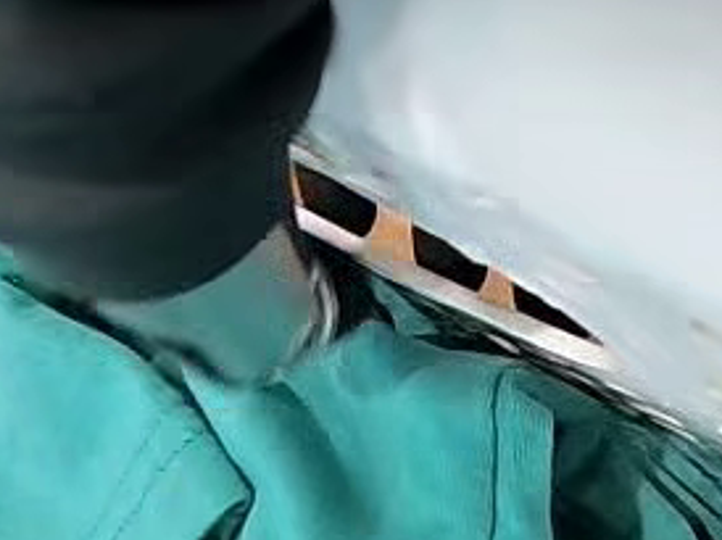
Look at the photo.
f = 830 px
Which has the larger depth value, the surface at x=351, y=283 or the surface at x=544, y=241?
The surface at x=351, y=283.
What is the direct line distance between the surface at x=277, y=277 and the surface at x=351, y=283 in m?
About 0.017 meters.
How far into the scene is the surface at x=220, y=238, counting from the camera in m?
About 0.073 meters.
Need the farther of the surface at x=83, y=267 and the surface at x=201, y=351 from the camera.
The surface at x=201, y=351.
